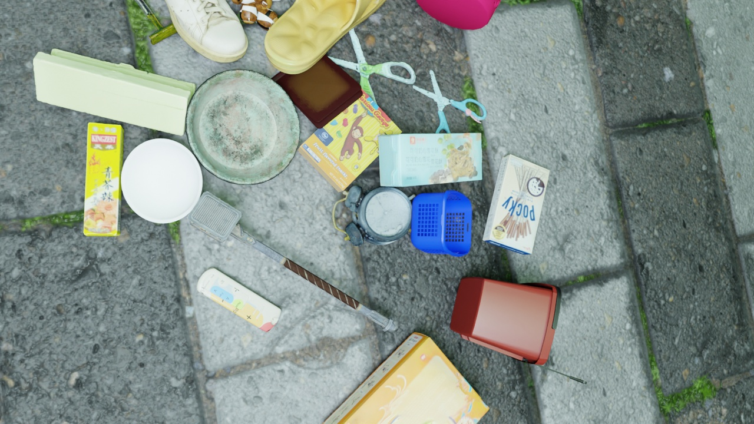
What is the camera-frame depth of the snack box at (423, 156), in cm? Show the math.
Edges: (378, 159), (482, 156)
Physical size across the view ≈ 15.6 cm
Size in the image = √((482 - 378)² + (159 - 156)²) = 104 px
Focal length ≈ 540 px
Distance = focal length · physical size / size in the image = 540 · 15.6 / 104 = 81.0 cm
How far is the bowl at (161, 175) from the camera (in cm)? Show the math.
Edges: (161, 138), (161, 223)
Physical size across the view ≈ 11.4 cm
Size in the image = 223 - 138 = 85 px
Distance = focal length · physical size / size in the image = 540 · 11.4 / 85 = 72.4 cm
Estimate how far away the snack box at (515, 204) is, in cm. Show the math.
Edges: (527, 161), (506, 249)
Physical size across the view ≈ 15.1 cm
Size in the image = √((527 - 506)² + (249 - 161)²) = 90 px
Distance = focal length · physical size / size in the image = 540 · 15.1 / 90 = 90.6 cm
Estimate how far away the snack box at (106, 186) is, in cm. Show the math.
Edges: (106, 123), (101, 236)
Physical size across the view ≈ 14.8 cm
Size in the image = √((106 - 101)² + (236 - 123)²) = 113 px
Distance = focal length · physical size / size in the image = 540 · 14.8 / 113 = 70.7 cm
